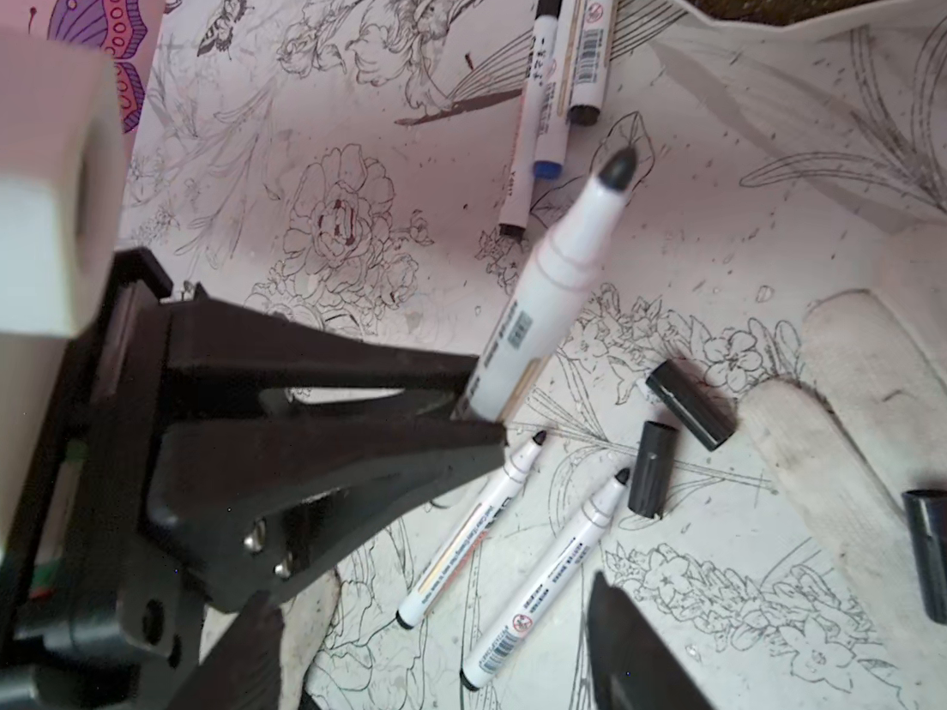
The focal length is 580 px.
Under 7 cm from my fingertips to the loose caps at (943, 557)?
no
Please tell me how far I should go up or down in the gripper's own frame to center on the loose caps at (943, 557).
5.3 cm down
